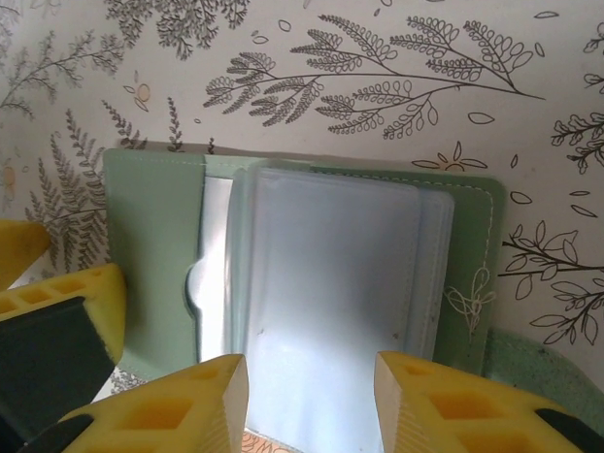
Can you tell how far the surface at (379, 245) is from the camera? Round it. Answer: ~11 centimetres
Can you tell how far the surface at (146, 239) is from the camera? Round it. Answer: ~16 centimetres
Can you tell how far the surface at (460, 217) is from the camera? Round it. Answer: ~10 centimetres
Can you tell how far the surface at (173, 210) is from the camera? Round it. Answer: ~15 centimetres
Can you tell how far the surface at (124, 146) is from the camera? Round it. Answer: ~17 centimetres
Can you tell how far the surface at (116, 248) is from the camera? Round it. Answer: ~18 centimetres
